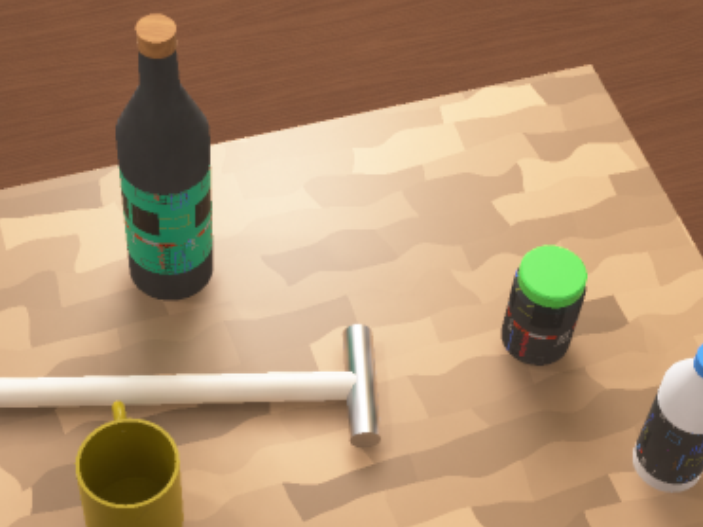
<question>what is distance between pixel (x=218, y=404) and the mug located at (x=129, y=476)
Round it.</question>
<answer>Approx. 0.1 m.</answer>
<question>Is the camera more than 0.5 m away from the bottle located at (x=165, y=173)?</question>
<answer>Yes.</answer>
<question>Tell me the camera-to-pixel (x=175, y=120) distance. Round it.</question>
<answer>Approx. 1.2 m.</answer>
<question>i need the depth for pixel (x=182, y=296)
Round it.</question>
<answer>Approx. 1.4 m.</answer>
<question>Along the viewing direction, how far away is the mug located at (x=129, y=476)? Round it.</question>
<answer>Approx. 1.3 m.</answer>
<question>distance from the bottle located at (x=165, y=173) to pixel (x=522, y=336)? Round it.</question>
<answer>Approx. 0.3 m.</answer>
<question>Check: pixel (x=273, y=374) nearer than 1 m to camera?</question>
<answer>No.</answer>
